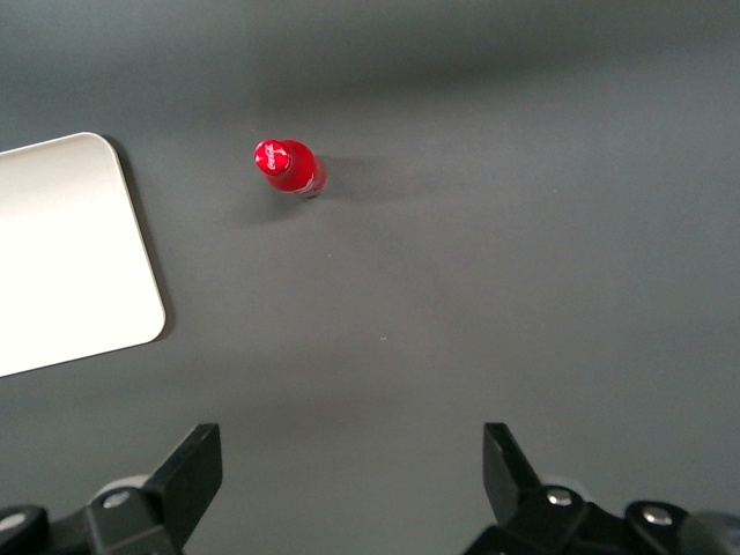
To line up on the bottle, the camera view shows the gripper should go up.
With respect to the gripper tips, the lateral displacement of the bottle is 7 centimeters left.
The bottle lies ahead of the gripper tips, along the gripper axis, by 26 centimeters.
